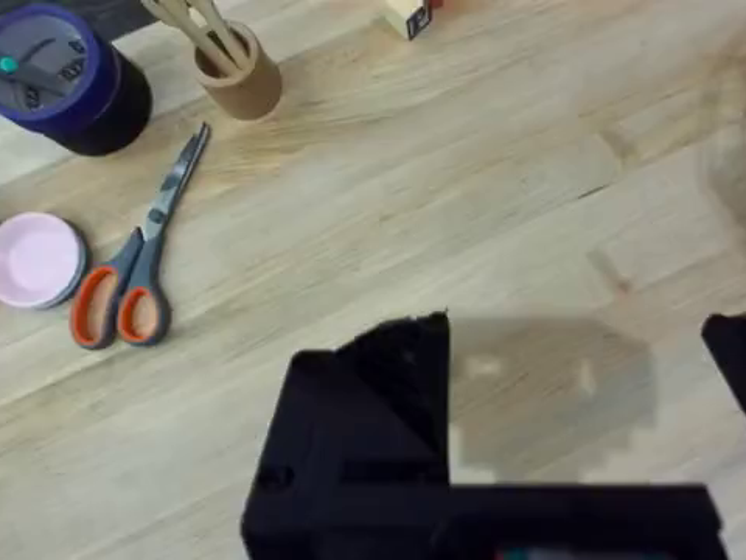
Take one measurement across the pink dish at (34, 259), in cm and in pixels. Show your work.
Actual size ≈ 8.1 cm
Edges: (34, 212), (34, 308)
Size in the image = 308 - 212 = 96 px
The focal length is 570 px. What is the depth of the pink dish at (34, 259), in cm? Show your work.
Depth = focal length × actual size / size in the image = 570 × 8.1 / 96 = 48.1 cm
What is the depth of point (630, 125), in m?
0.490
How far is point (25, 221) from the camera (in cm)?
47.3
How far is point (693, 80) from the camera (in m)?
0.496
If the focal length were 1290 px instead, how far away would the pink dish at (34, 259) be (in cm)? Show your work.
Depth = focal length × actual size / size in the image = 1290 × 8.1 / 96 = 108.8 cm
